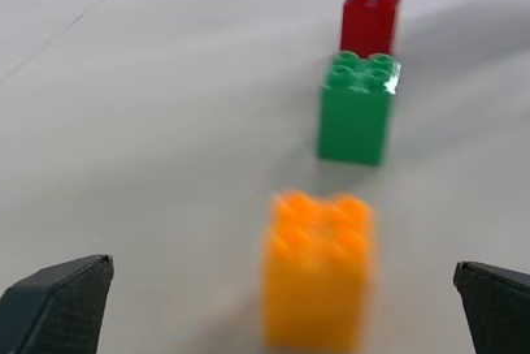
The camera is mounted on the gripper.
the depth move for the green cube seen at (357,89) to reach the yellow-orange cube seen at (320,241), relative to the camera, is closer
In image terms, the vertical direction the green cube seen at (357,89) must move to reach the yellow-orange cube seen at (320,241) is down.
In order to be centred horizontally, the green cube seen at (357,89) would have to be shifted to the left.
